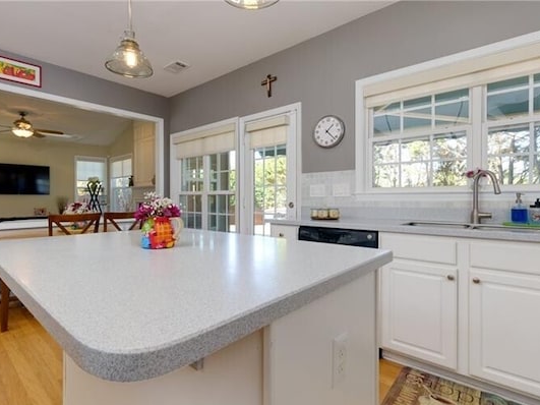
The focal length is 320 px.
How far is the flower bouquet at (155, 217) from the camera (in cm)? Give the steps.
Endpoints: (154, 193), (154, 249)
Actual size ~ 24.7 cm
Apparent size = 249 - 193 = 56 px
Depth = focal length * actual size / apparent size = 320 * 24.7 / 56 = 141.1 cm
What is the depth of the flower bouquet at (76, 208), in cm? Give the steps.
Endpoints: (63, 211), (89, 210)
Actual size ~ 31.3 cm
Apparent size = sqrt((89 - 63)**2 + (211 - 210)**2) = 26 px
Depth = focal length * actual size / apparent size = 320 * 31.3 / 26 = 385.2 cm
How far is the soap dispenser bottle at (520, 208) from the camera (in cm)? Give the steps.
Endpoints: (519, 192), (519, 224)
Actual size ~ 18.9 cm
Apparent size = 224 - 192 = 32 px
Depth = focal length * actual size / apparent size = 320 * 18.9 / 32 = 189.0 cm
